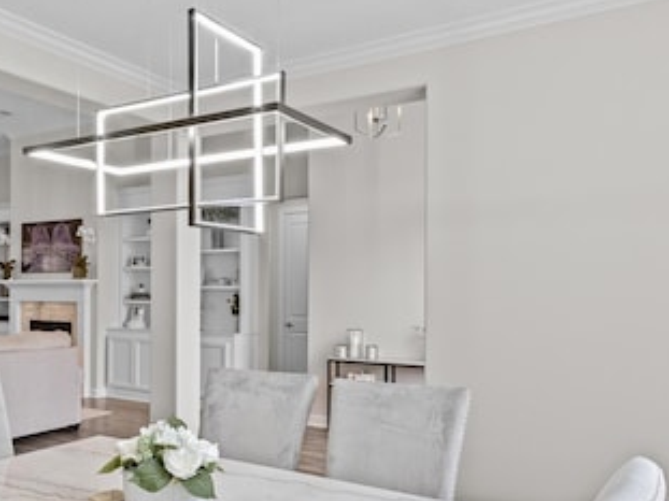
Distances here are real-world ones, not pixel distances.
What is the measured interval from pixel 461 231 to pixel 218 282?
4.56 m

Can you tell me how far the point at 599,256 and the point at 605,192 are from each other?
0.90 ft

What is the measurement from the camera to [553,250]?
10.5 ft

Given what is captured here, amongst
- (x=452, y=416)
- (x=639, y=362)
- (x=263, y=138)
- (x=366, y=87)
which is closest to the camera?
(x=263, y=138)

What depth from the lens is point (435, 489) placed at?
216cm

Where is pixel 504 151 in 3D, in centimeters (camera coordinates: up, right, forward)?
(44, 76, 332)

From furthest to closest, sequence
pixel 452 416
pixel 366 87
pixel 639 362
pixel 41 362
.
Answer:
pixel 41 362, pixel 366 87, pixel 639 362, pixel 452 416

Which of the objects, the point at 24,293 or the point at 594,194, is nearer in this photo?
the point at 594,194

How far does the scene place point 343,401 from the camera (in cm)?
241

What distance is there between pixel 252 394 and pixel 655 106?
2012 mm

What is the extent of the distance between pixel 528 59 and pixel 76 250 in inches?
223

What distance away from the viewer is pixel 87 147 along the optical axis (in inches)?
84.9

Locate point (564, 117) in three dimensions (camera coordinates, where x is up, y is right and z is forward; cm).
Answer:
(57, 99, 321)

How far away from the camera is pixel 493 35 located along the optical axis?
11.0 ft

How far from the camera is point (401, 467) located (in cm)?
223

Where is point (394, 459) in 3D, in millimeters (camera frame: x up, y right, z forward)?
(-688, 192, 2254)

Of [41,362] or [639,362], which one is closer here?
[639,362]

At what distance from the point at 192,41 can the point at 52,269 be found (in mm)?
6501

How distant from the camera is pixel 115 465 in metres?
1.69

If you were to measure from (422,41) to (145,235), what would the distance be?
5.11 m

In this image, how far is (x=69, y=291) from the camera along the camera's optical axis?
740 cm

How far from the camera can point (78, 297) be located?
290 inches

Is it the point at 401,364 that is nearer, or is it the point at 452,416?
the point at 452,416
